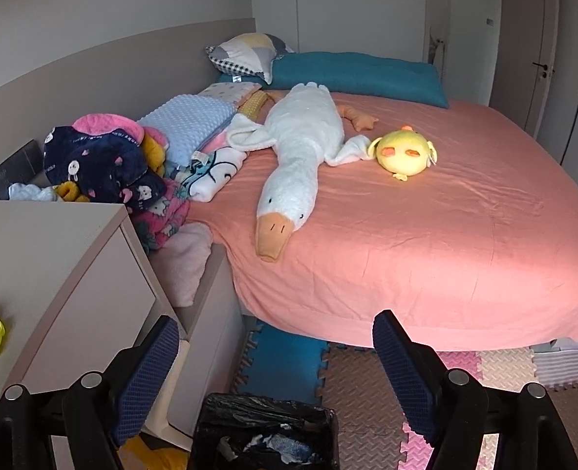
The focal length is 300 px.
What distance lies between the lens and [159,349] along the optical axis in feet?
0.305

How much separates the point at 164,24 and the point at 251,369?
145.8 centimetres

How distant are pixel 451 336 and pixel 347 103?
1199mm

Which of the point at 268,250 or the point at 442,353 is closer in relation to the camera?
the point at 268,250

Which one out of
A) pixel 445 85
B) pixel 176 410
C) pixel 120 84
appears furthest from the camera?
pixel 445 85

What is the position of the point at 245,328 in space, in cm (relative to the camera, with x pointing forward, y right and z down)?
(99.9, -14.9, 32.3)

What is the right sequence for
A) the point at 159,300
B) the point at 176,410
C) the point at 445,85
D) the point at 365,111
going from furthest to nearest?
the point at 445,85
the point at 365,111
the point at 176,410
the point at 159,300

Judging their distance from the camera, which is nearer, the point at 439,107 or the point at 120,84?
the point at 120,84

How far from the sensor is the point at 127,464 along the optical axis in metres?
0.390

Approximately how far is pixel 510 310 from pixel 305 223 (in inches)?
26.69

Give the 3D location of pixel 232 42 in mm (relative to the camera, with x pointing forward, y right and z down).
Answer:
(1529, -329, -1165)

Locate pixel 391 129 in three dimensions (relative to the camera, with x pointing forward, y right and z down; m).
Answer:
(1.175, 0.439, -0.446)

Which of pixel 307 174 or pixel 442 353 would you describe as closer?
pixel 307 174

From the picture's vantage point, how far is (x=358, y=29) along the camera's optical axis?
217.7 centimetres

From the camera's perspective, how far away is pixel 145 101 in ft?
3.337

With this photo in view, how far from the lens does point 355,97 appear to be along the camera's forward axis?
5.036ft

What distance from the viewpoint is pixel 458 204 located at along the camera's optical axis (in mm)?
800

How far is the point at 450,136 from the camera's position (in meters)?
1.176

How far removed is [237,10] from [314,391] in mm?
2467

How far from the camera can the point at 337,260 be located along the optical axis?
0.716 metres

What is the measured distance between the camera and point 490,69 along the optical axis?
288.0cm

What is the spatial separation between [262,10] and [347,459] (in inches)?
119.68

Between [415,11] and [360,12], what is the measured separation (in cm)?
51.8
